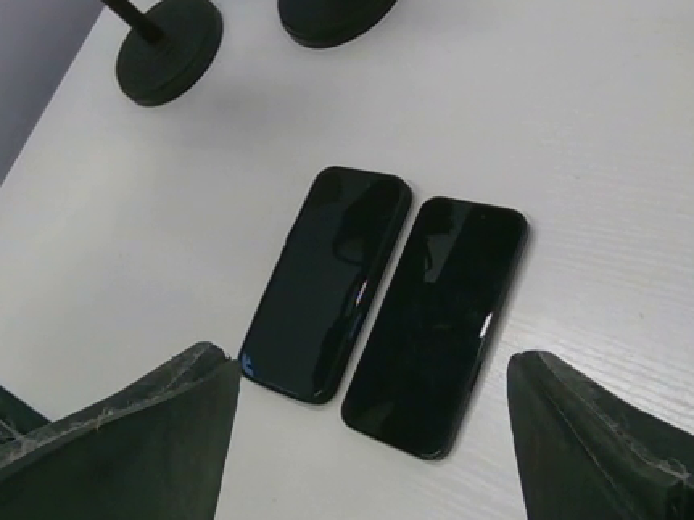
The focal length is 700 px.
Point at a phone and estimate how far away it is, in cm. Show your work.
Pixel: (408, 395)
Edge pixels: (390, 444), (476, 203)
Apparent span = √((476 - 390)² + (444 - 203)²) = 256 px
True span ≈ 14.7 cm
Distance = focal length · true span / apparent span = 700 · 14.7 / 256 = 40.2 cm
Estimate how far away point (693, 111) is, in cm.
37.8
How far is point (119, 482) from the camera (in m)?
0.086
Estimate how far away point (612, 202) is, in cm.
38.0
